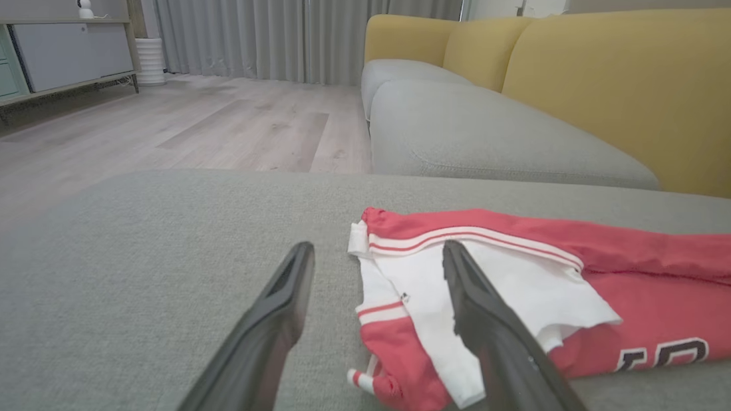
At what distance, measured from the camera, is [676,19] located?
72.7 cm

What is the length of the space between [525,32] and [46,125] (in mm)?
2388

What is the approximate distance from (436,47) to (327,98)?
0.95 meters

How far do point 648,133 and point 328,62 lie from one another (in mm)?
3163

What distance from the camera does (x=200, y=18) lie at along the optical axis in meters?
3.23

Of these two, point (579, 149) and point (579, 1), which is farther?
point (579, 1)

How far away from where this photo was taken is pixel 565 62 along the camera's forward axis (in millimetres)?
1082

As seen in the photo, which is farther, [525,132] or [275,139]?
[275,139]

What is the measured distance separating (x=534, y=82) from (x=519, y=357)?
1.45 m

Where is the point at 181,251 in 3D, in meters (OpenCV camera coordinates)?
(-0.142, 0.036, 0.253)

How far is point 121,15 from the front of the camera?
263.0cm

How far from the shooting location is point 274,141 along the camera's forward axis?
1.69 meters

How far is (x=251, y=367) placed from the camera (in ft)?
0.21

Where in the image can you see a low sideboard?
[17,57]

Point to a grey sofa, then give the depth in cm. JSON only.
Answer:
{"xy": [483, 137], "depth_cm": 68.1}

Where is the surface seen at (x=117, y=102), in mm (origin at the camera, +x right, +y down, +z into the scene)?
(-1641, -685, 2190)

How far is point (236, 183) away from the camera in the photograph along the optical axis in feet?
1.24

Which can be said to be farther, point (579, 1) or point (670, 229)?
point (579, 1)

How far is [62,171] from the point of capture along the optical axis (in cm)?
121.8
